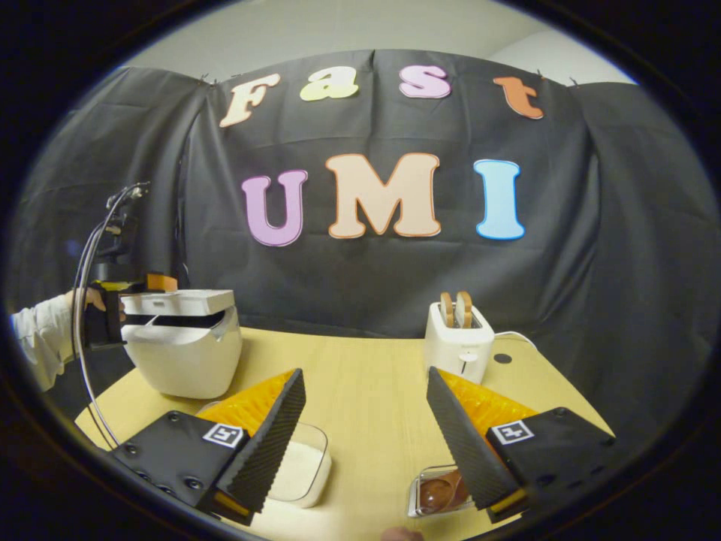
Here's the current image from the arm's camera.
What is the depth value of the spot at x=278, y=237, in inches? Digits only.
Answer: 31.2
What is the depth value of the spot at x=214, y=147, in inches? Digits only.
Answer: 28.1
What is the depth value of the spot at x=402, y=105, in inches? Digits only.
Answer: 25.5
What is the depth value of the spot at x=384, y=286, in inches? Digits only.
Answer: 31.1
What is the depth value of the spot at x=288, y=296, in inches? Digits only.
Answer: 32.7
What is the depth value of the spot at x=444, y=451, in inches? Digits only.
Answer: 11.2
